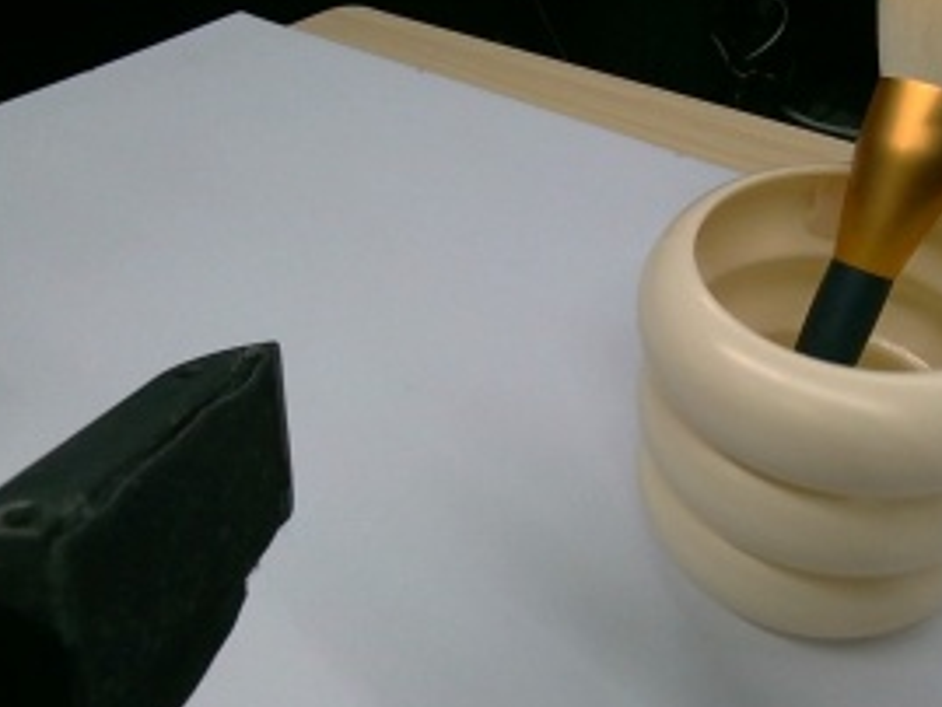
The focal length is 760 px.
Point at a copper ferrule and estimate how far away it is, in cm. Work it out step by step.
Pixel: (922, 131)
Endpoints: (868, 272), (941, 90)
Size in the image = √((941 − 868)² + (272 − 90)²) = 196 px
Physical size ≈ 4.6 cm
Depth = focal length × physical size / size in the image = 760 × 4.6 / 196 = 17.8 cm
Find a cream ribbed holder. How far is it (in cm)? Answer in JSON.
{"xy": [831, 477], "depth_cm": 16.1}
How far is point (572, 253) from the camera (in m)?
0.34
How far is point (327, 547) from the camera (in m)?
0.24
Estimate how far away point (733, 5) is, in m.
1.50
